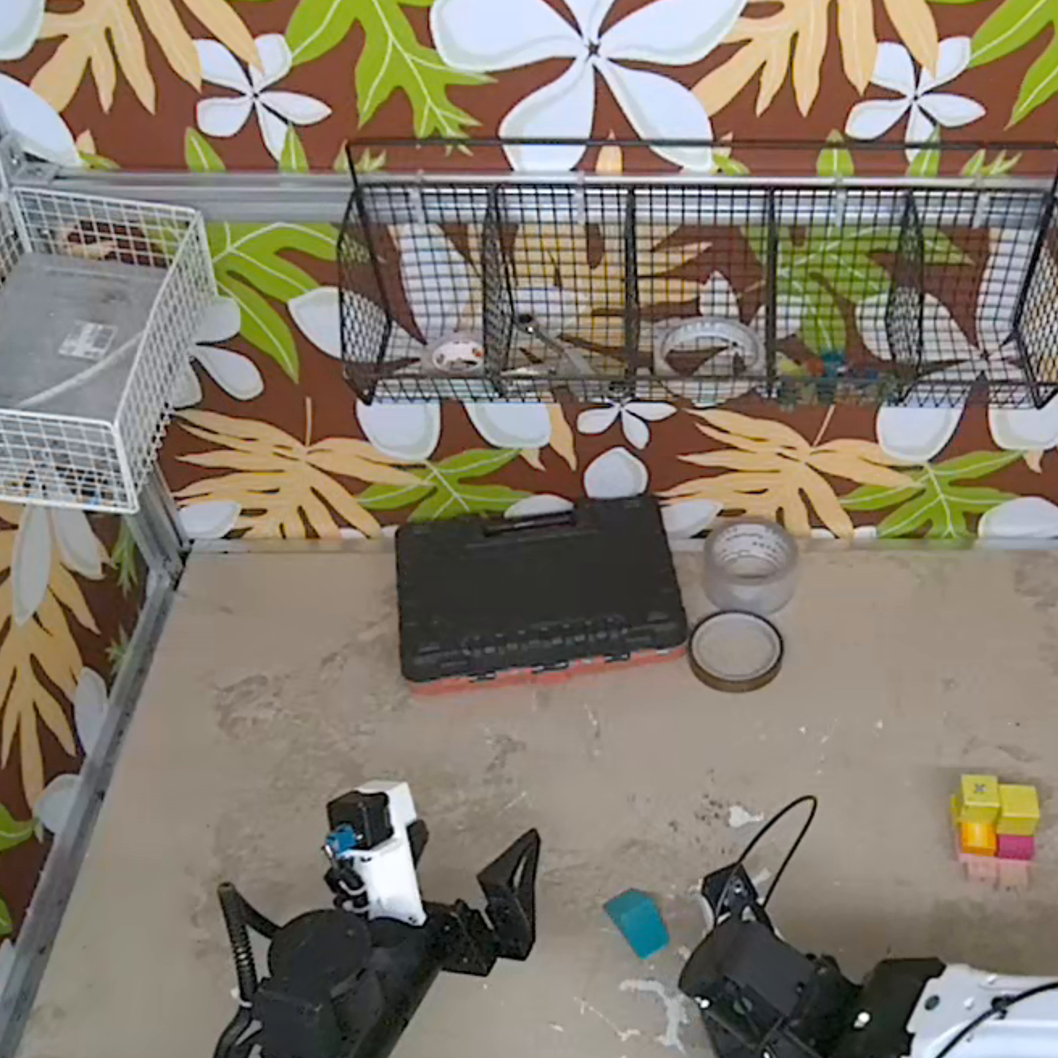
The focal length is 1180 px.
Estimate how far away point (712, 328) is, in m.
1.00
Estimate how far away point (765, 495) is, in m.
1.22
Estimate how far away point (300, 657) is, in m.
1.14
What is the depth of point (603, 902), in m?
0.97
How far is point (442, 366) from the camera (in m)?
0.97
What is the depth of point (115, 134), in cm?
92.0
